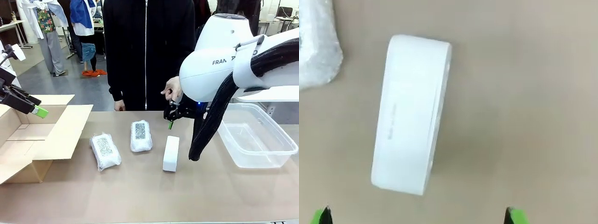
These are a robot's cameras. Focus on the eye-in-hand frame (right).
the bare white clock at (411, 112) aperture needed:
5 cm.
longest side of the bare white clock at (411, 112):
13 cm.
